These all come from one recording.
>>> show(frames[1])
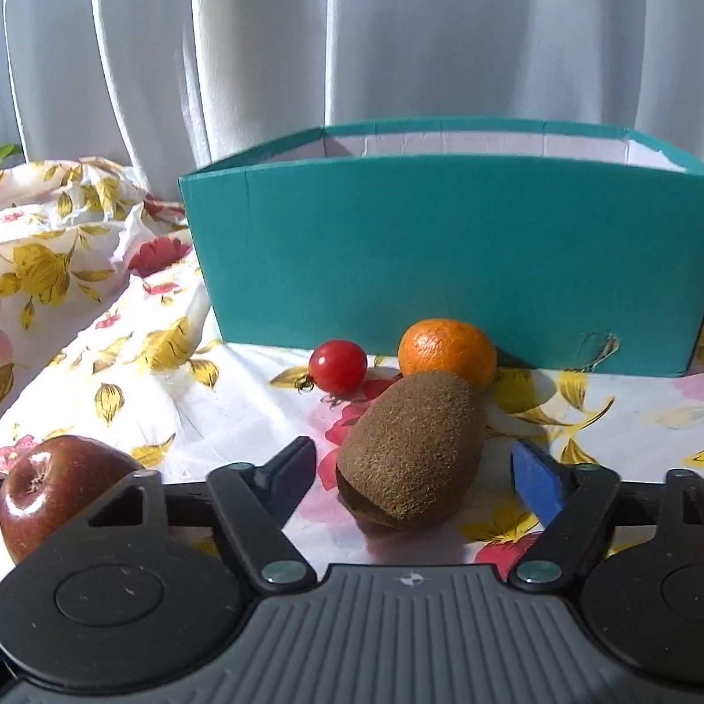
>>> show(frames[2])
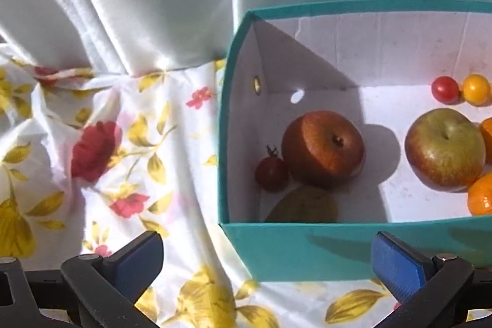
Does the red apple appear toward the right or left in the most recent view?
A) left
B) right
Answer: B) right
